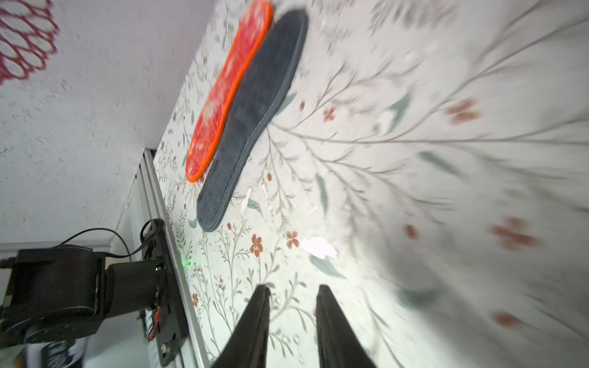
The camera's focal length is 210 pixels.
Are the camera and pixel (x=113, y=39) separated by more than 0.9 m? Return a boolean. false
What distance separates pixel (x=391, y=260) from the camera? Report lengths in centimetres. 12.8
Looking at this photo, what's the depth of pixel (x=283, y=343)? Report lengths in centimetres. 16.9
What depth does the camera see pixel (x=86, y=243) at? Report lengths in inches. 21.5
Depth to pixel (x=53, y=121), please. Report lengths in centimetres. 38.9
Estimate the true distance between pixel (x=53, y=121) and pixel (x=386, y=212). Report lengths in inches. 23.1
